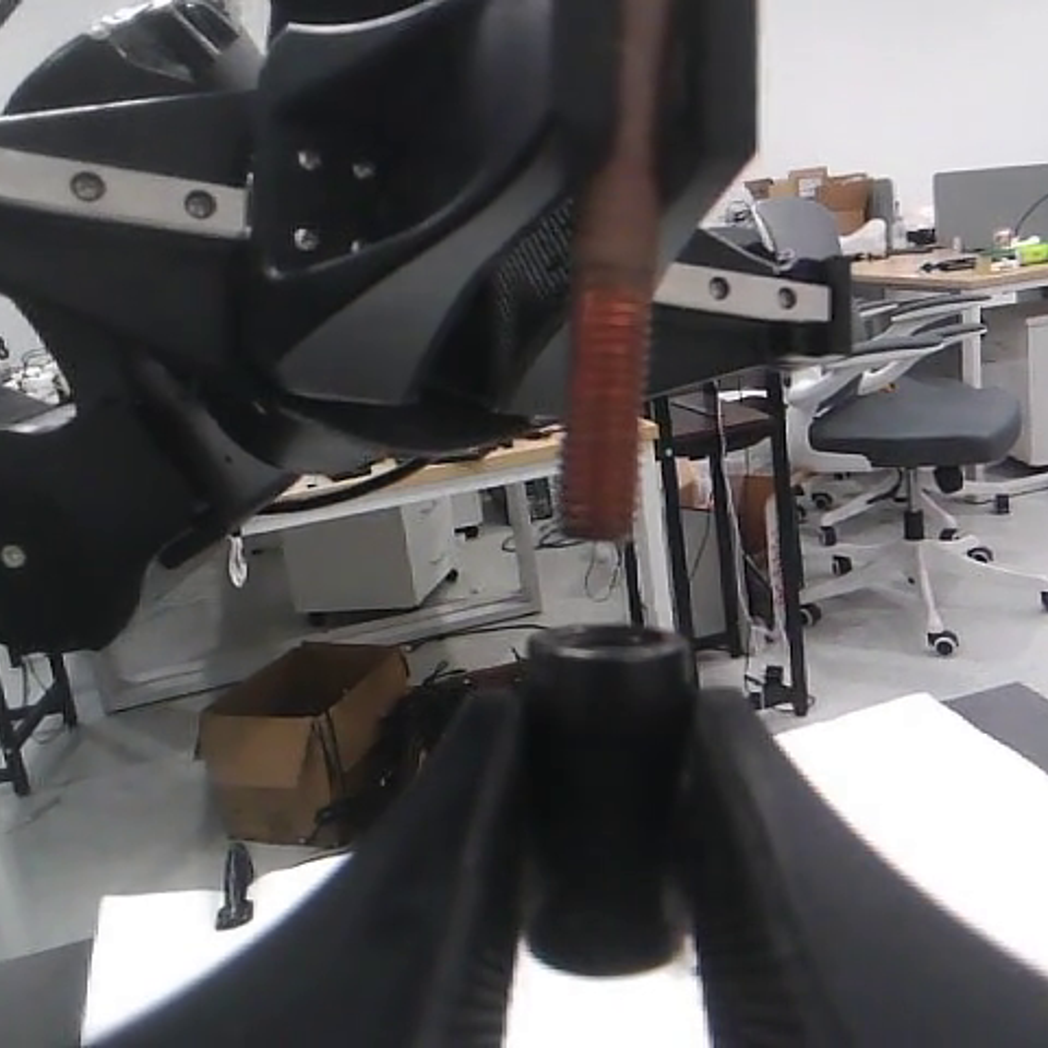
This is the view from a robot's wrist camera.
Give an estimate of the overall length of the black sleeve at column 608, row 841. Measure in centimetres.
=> 3 centimeters
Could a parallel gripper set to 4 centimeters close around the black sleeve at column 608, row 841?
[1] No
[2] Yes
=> [2]
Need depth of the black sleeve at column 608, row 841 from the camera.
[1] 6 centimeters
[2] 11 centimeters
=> [2]
